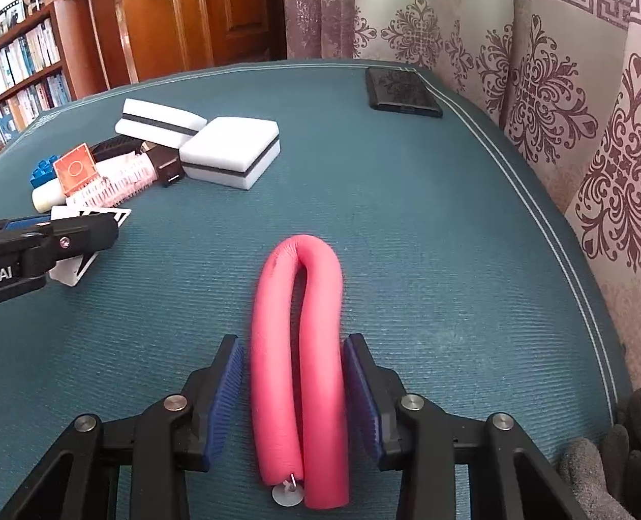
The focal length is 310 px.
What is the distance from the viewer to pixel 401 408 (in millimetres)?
68

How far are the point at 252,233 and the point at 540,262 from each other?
179mm

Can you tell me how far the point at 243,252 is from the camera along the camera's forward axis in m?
0.163

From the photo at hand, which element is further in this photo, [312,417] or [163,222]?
[163,222]

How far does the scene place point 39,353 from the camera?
113mm

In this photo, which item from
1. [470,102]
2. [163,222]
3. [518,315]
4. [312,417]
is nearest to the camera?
[312,417]

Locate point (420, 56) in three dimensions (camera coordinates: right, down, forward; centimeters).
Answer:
(18.0, -34.7, 43.3)

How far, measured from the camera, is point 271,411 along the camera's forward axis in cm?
9.1

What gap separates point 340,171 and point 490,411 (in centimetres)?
17.4

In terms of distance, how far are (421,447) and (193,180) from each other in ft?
0.701

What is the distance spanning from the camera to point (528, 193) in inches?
8.27

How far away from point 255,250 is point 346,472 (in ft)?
0.386

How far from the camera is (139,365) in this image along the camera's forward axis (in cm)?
11.8

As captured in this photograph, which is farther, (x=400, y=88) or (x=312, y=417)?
(x=400, y=88)

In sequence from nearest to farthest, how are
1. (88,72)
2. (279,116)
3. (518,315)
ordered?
(518,315) → (279,116) → (88,72)

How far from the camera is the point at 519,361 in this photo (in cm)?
12.0

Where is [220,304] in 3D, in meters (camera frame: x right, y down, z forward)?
(-0.047, 0.021, 0.141)

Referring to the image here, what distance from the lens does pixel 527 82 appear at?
0.662 ft

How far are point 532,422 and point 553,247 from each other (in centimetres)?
12.6

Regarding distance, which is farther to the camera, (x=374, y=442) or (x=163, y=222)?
(x=163, y=222)

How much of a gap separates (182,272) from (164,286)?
0.012m

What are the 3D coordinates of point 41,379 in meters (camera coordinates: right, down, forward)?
(-0.143, 0.063, 0.104)

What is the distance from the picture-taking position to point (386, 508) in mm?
84
